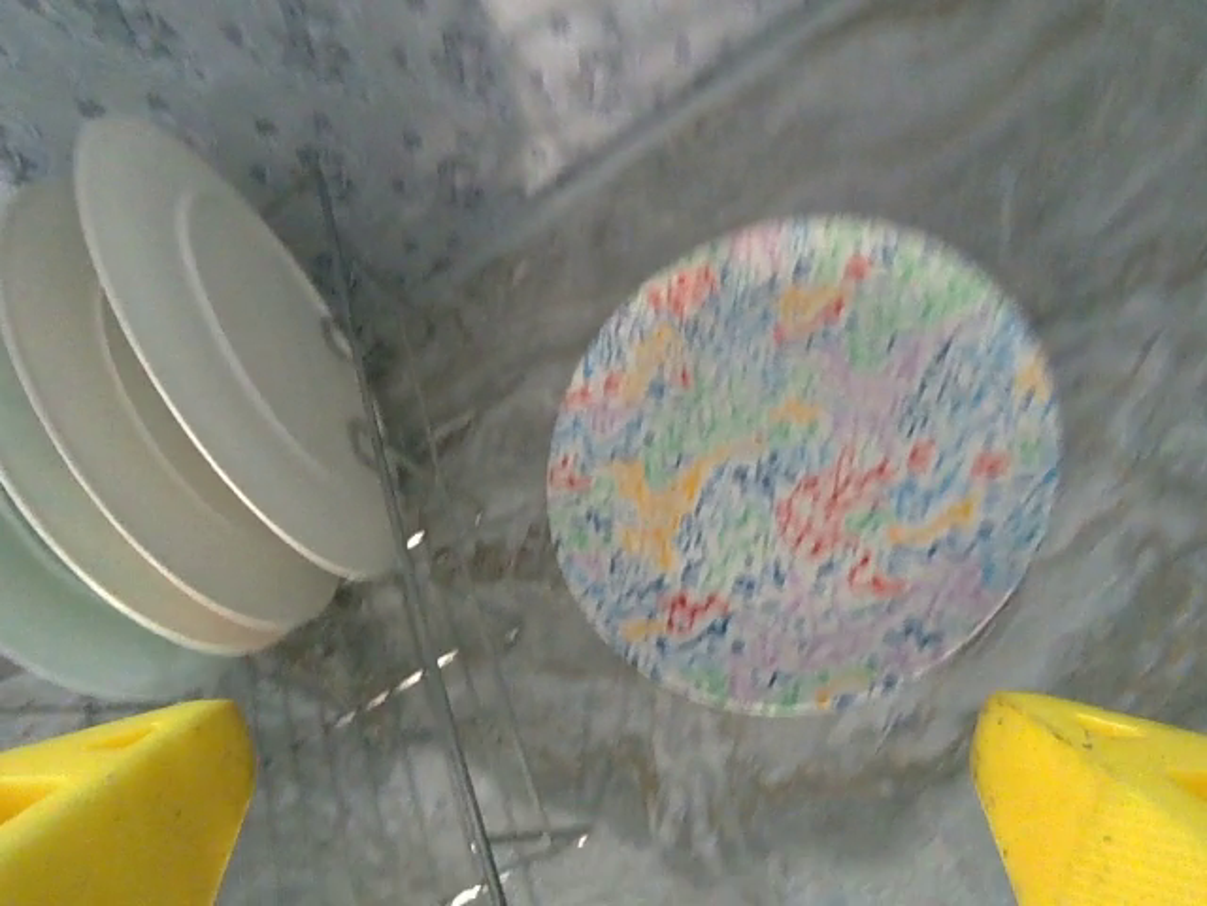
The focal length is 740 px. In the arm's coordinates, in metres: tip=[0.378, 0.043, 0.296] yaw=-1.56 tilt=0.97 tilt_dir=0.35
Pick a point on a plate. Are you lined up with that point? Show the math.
Plate: pixel (802, 463)
Going straight down, the gripper lands at: (894, 776)
Error right in the picture ≈ -0.017 m
Error up in the picture ≈ 0.143 m
Picture right, in the arm's axes = (cos(yaw), sin(yaw)) = (cos(-1.56), sin(-1.56)) = (0.011, -1.000)
Picture up, in the arm's axes = (-sin(yaw), cos(yaw)) = (1.000, 0.011)
Move = error right × picture right + error up × picture up = -0.017 × (0.011, -1.000) + 0.143 × (1.000, 0.011) = (0.143, 0.019) m
New position = tip + move = (0.378, 0.043) + (0.143, 0.019) = (0.521, 0.062) m
Length of the move = √(0.143² + 0.019²) = 0.144 m
Lined up (within 0.02 m)? 0.144 ≥ 0.02, so no
